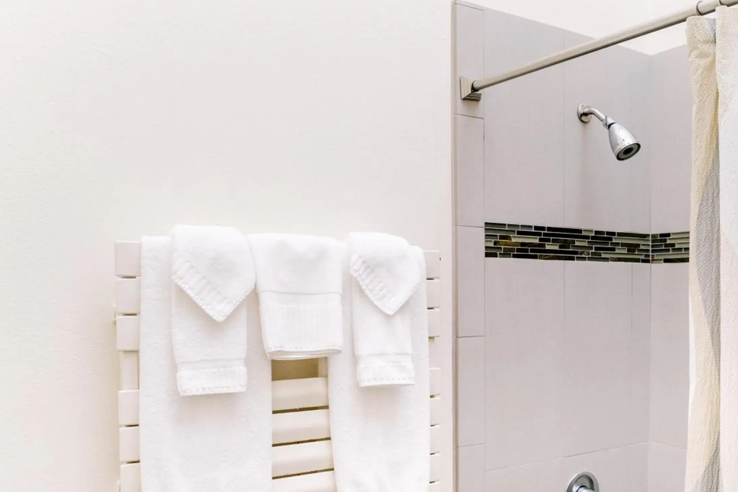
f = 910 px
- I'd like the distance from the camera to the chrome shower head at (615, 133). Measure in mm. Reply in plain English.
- The chrome shower head at (615, 133) lies at roughly 2232 millimeters from the camera.
